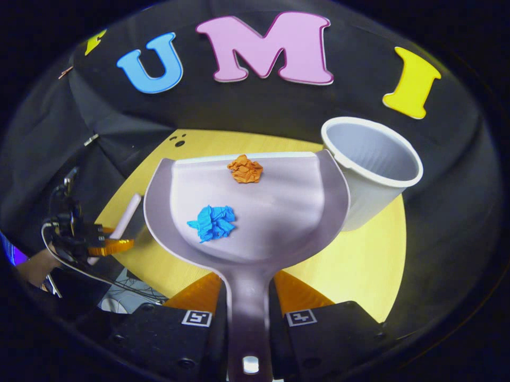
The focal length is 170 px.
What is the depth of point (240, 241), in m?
0.154
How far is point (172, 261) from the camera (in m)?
0.264
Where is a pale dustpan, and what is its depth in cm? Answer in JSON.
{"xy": [278, 211], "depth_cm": 16.4}
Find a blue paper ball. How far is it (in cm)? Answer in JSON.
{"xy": [212, 223], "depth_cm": 16.1}
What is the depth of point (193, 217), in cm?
17.0
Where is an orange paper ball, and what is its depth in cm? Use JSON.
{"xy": [246, 168], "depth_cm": 17.9}
